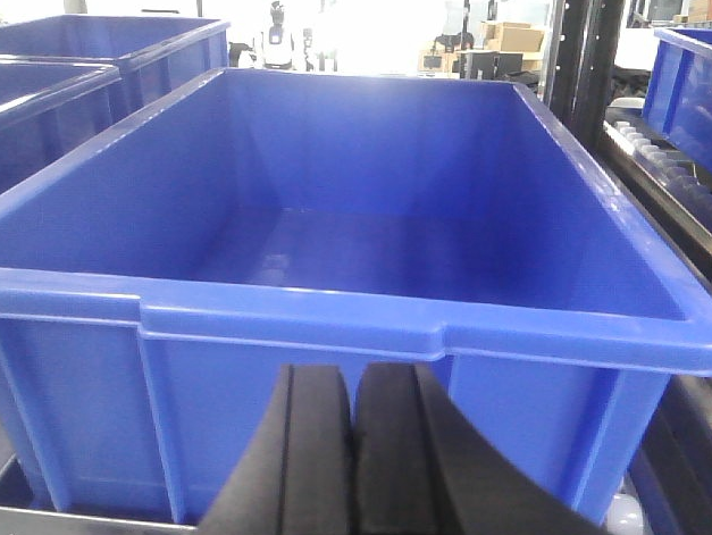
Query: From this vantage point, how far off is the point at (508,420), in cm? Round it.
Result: Its depth is about 27 centimetres.
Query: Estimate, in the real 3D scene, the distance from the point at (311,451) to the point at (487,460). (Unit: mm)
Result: roughly 25 millimetres
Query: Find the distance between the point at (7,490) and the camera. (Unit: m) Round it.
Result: About 0.33 metres.
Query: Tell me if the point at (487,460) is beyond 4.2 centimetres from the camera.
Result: Yes
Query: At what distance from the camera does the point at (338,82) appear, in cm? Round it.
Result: Maybe 64 centimetres.
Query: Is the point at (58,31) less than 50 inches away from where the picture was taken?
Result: Yes
